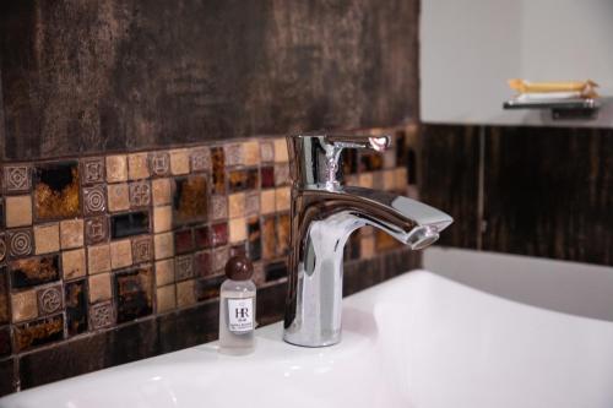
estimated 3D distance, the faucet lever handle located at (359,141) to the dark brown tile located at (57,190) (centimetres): 24.0
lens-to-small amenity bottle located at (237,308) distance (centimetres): 99.0
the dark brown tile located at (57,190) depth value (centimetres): 94.8
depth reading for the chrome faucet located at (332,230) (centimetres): 102.0
